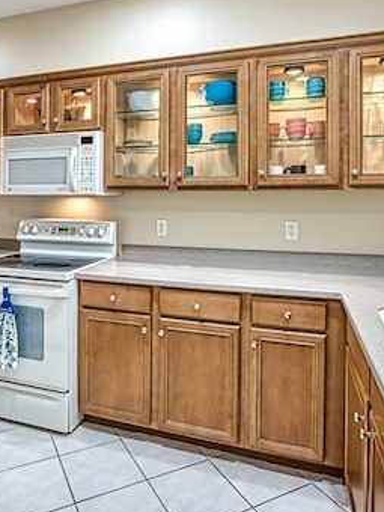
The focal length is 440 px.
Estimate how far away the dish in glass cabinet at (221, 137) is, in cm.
257.8
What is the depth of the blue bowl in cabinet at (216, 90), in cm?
255.5
